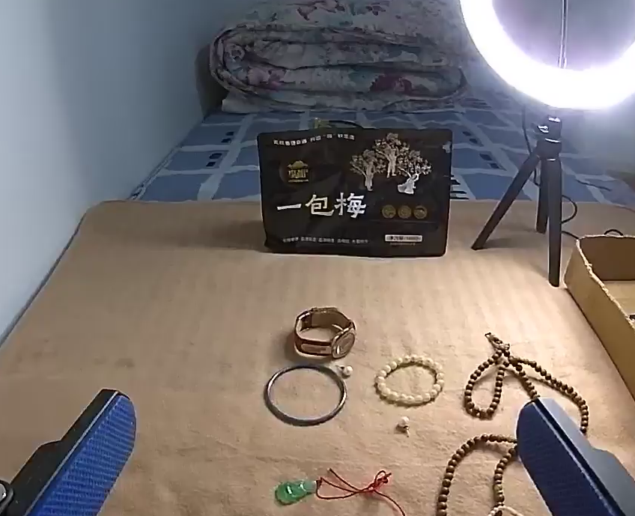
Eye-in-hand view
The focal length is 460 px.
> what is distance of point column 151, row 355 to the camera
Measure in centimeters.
43.2 cm from the camera.
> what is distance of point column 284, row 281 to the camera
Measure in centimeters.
53.9 cm from the camera.
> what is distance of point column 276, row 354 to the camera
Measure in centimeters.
43.8 cm from the camera.
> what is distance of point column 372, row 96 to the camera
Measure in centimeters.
122.0 cm from the camera.
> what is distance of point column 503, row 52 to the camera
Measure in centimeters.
44.8 cm from the camera.
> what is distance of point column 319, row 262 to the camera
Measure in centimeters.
57.3 cm from the camera.
